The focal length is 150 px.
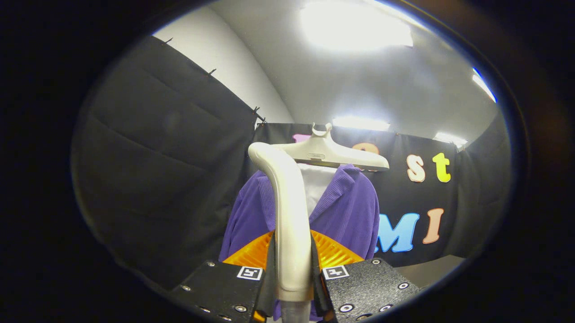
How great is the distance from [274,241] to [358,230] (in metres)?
0.231

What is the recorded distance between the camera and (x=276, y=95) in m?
2.736

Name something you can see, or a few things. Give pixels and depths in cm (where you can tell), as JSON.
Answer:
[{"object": "white shirt", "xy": [320, 184], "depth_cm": 34.1}, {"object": "cream hanger", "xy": [330, 154]}, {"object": "garment steamer", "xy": [290, 215], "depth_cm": 11.7}]

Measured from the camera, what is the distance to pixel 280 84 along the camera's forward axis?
256.3 centimetres

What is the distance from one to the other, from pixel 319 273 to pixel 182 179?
2.709 feet

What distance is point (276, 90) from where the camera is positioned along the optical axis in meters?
2.760

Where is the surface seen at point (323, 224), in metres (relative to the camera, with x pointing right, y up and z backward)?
(0.064, -0.137, -0.279)

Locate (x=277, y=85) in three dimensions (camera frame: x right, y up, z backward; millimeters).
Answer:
(-300, 1954, -2632)

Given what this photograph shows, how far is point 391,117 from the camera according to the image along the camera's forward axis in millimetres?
2561

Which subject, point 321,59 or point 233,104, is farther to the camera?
point 321,59

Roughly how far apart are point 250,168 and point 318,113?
2.916 meters

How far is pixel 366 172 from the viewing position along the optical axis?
858 millimetres

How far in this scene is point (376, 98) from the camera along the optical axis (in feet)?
7.346

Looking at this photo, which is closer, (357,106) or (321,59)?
(321,59)

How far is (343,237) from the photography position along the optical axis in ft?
0.842

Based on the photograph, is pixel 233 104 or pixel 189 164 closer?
pixel 189 164

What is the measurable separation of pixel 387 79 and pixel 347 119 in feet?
5.426

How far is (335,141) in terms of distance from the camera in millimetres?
1009
